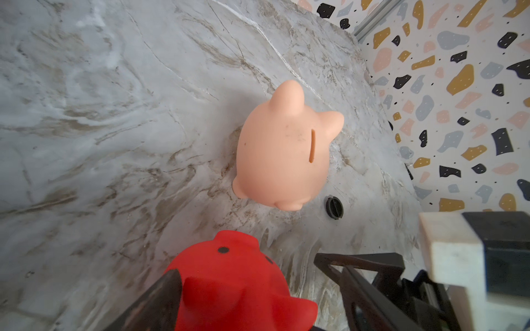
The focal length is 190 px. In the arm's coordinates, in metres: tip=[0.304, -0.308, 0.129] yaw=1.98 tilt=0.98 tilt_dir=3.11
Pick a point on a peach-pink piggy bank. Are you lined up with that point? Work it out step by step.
Peach-pink piggy bank: at (288, 135)
Where the gripper would land, going straight down: (200, 265)
Gap right in the image ≈ 0.037 m
Gap up in the image ≈ 0.101 m
Image right, in the arm's axes = (cos(yaw), sin(yaw)) = (cos(1.98), sin(1.98)) = (-0.398, 0.917)
Image up, in the arm's axes = (-sin(yaw), cos(yaw)) = (-0.917, -0.398)
Move = gap right × image right + gap up × image up = 0.037 × (-0.398, 0.917) + 0.101 × (-0.917, -0.398) = (-0.107, -0.006) m
Target = tip + move = (0.304, -0.308) + (-0.107, -0.006) = (0.197, -0.314) m
Distance to move = √((-0.107)² + (-0.006)²) = 0.107 m
Lined up (within 0.02 m)? 0.107 ≥ 0.02, so no
